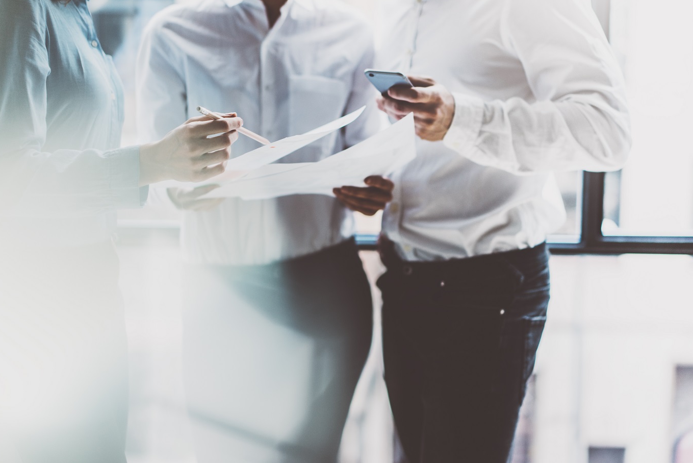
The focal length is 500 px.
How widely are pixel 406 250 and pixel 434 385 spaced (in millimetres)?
282

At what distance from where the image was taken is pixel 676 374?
1.64 m

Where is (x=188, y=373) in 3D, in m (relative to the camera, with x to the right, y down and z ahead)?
(-0.38, 0.34, 1.23)

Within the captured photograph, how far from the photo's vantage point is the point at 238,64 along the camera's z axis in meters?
1.11

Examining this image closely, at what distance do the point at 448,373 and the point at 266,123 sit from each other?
2.16ft

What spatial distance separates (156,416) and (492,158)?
58.6 inches

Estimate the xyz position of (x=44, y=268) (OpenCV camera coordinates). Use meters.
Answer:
(-0.53, 0.06, 0.89)

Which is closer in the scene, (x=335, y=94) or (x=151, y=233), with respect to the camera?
(x=335, y=94)

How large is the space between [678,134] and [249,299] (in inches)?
57.3

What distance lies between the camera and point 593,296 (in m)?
1.61

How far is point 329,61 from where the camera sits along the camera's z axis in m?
1.14

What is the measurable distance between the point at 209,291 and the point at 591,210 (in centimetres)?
111

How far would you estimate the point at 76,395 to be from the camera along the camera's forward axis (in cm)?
96

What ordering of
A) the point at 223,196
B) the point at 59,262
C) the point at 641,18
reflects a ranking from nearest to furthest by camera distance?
the point at 59,262 → the point at 223,196 → the point at 641,18

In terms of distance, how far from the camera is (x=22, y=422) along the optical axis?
0.92 meters

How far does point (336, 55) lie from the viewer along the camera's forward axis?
45.0 inches

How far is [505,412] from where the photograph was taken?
3.29 feet

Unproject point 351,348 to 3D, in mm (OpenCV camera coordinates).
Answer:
(12, 279, 1202)

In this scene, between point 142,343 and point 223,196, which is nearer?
point 223,196

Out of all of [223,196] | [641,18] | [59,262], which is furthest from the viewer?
[641,18]

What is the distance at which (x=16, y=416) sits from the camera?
0.92 metres

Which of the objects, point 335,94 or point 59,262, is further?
point 335,94

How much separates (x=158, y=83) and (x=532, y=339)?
960mm
